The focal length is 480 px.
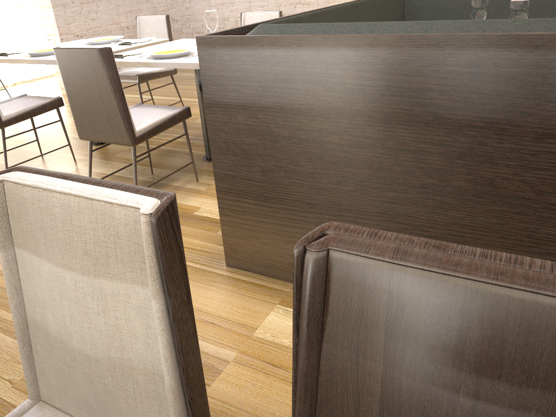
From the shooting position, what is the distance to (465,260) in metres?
0.46

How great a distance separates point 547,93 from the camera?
128cm

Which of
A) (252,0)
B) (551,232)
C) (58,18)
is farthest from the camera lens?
(252,0)

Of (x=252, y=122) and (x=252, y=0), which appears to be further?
(x=252, y=0)

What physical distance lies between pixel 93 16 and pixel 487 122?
5759 millimetres

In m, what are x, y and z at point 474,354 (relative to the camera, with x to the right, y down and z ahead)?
(0.18, 0.16, 0.45)

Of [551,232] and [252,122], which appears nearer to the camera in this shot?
[551,232]

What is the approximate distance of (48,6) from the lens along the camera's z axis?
216 inches

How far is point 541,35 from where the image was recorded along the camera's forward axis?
1231 mm

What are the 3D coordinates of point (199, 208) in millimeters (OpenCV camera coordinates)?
(-439, 114, 2691)

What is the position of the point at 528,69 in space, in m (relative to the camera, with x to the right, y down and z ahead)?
(0.66, -0.31, 1.27)

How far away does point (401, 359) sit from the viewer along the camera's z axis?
0.49 metres

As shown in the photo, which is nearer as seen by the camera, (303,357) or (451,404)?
(451,404)

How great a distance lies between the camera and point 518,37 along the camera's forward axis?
4.12 ft

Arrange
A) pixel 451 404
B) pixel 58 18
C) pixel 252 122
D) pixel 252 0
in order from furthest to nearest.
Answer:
pixel 252 0 > pixel 58 18 > pixel 252 122 > pixel 451 404

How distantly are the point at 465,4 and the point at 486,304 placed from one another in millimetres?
3275

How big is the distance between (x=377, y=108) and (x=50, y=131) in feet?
12.3

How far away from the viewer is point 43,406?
2.96ft

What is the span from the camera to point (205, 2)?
673 cm

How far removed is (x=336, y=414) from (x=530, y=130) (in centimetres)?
108

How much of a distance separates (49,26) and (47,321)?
5717 mm

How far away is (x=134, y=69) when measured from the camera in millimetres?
4299

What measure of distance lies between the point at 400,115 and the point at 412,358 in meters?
1.11
